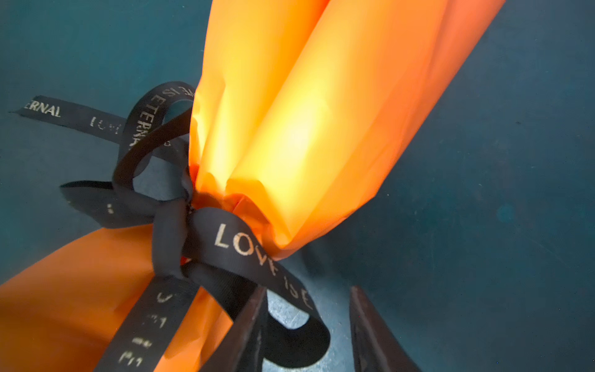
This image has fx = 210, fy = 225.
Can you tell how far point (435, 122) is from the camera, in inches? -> 7.2in.
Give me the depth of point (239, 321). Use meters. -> 0.077m.
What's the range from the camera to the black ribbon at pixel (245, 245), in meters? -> 0.104m.
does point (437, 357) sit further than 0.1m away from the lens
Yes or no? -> Yes.
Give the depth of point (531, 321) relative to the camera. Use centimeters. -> 15.0cm.
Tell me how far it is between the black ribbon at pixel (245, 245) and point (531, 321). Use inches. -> 8.2in.
